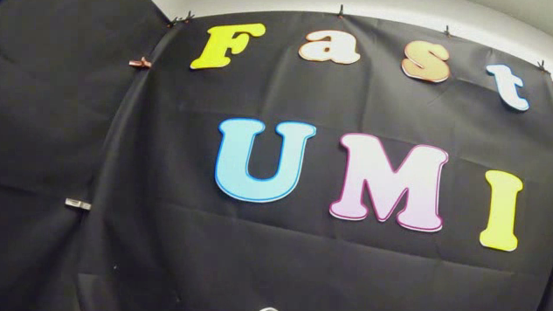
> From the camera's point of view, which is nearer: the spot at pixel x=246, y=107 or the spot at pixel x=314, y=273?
The spot at pixel x=314, y=273.
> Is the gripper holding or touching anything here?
No, nothing can be seen being held or touched by a gripper.
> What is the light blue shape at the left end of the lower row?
It is a cutout of the letter U.
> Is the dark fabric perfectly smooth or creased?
Creased
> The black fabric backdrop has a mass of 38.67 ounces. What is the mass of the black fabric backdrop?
The black fabric backdrop has a mass of 38.67 ounces.
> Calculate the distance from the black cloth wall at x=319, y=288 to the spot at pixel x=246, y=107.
Roughly 30.8 inches.
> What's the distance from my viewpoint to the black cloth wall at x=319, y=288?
Roughly 30.9 inches.
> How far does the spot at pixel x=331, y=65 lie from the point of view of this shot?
Roughly 42.5 inches.
